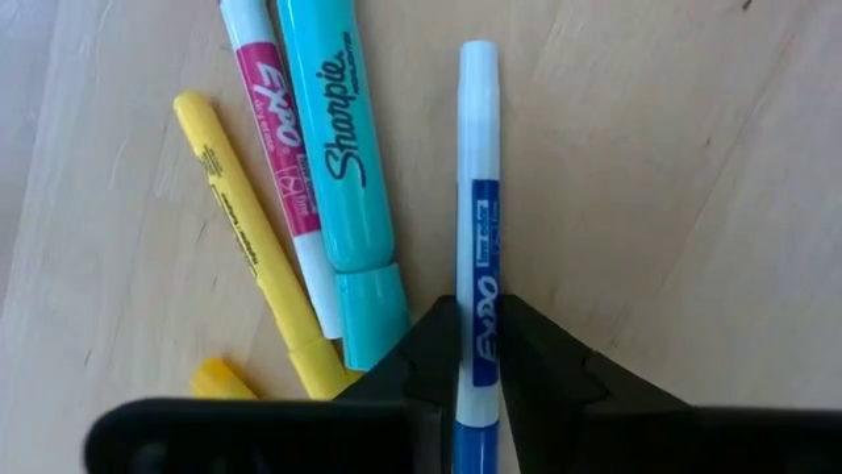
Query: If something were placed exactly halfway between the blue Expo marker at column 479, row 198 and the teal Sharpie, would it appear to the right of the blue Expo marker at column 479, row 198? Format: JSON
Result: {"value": "no"}
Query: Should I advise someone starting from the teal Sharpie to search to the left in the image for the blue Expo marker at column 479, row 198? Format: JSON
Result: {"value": "no"}
